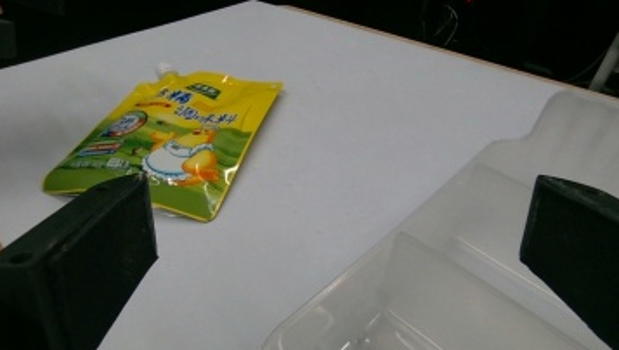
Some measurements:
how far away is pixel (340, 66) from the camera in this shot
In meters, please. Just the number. 0.463
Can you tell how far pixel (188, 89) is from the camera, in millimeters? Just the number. 378
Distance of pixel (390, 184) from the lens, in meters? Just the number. 0.293
